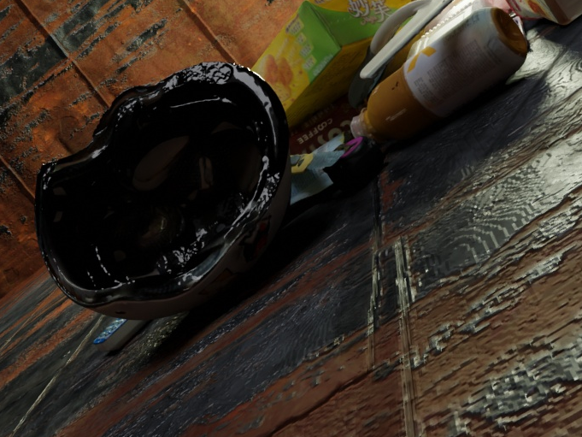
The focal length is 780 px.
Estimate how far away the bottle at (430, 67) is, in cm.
76.3
